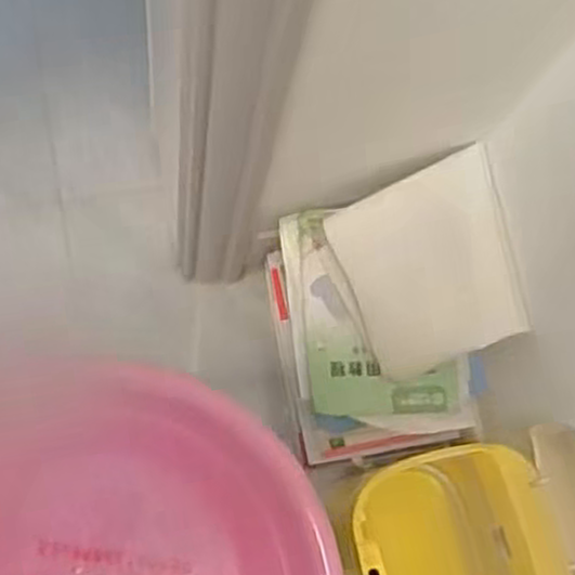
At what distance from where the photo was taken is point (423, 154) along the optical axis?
3.335ft

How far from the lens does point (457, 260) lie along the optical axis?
978 millimetres

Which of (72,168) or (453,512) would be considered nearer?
(453,512)

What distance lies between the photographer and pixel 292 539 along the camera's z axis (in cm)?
60.3

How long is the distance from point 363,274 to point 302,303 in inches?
3.43

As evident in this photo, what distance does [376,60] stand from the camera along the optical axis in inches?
37.36

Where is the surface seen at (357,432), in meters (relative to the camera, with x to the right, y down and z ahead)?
(0.092, 0.191, 1.118)

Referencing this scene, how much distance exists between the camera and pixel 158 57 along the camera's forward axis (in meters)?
1.095

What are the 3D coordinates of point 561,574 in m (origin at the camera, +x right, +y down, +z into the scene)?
(0.288, 0.304, 0.907)

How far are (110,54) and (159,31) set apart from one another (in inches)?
8.01

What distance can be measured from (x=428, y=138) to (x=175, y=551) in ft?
1.846

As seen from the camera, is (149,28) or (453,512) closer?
(453,512)

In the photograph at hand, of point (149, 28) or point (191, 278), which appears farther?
point (191, 278)

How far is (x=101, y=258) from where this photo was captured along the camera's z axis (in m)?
1.225

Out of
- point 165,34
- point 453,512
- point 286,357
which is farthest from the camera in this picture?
point 286,357

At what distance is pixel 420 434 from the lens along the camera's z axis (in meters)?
1.087

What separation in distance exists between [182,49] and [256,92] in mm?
106

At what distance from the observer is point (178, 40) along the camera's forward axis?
42.07 inches

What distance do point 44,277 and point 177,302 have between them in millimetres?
200

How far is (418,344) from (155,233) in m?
0.436

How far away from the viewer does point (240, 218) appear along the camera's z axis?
117.8cm

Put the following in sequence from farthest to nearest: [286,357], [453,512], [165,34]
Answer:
[286,357]
[165,34]
[453,512]

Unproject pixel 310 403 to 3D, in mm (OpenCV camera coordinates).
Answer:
(28, 144, 1052)
